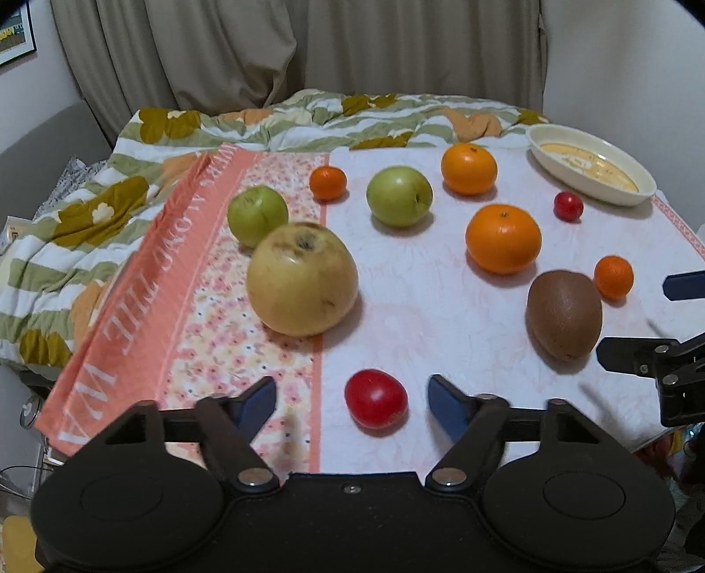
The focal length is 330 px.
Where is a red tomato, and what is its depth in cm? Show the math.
Pixel: (376, 399)
Edges: (349, 413), (403, 386)
Span in pixels = √((403 − 349)² + (413 − 386)²) = 60 px
Real span ≈ 3.1 cm
Distance from the camera = focal length × real span / span in pixels = 330 × 3.1 / 60 = 17.1 cm
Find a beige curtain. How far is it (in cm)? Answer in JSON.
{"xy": [185, 49], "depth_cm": 90.5}
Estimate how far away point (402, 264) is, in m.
0.249
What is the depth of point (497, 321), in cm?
20.7
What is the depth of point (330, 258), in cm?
18.5
